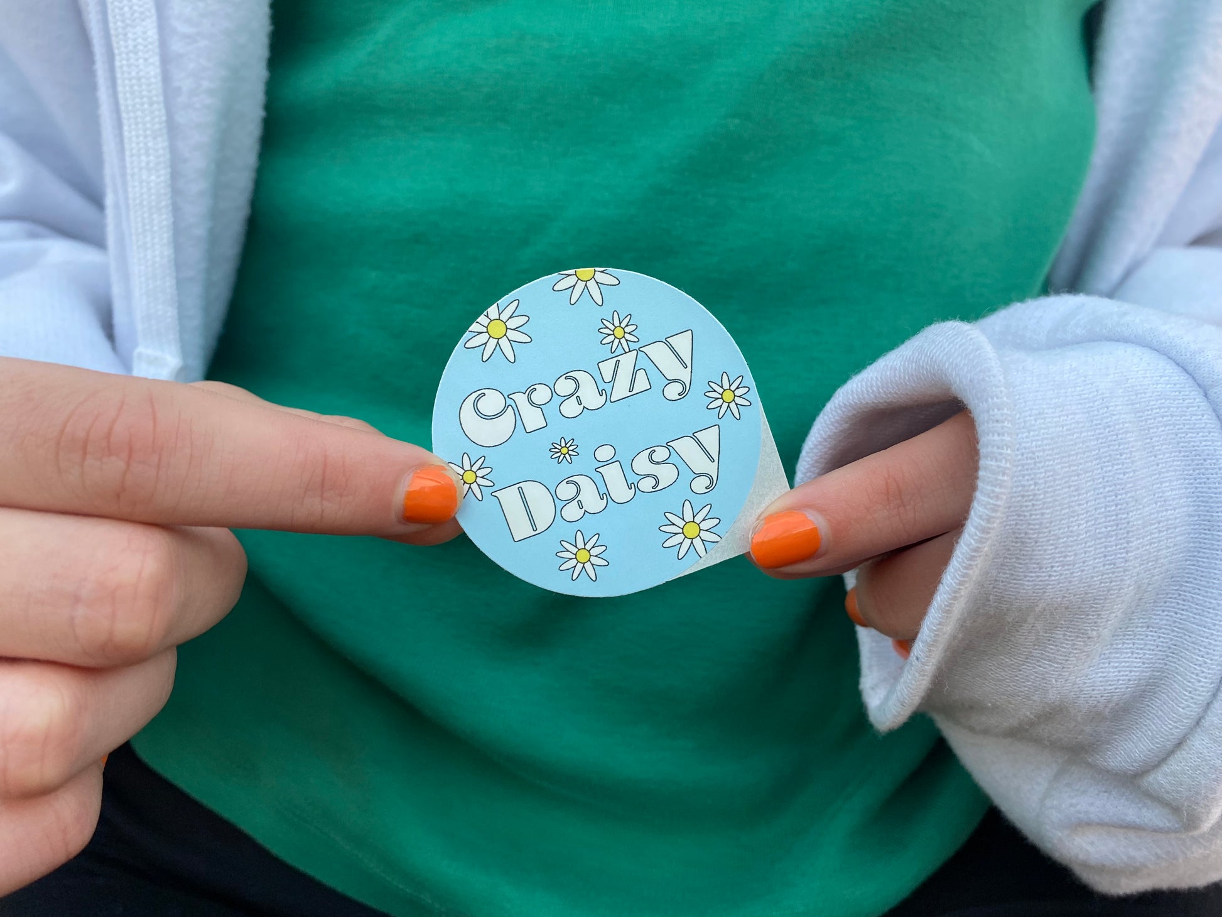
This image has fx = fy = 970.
the round sticker at x=599, y=432 - width (cm):
5.1
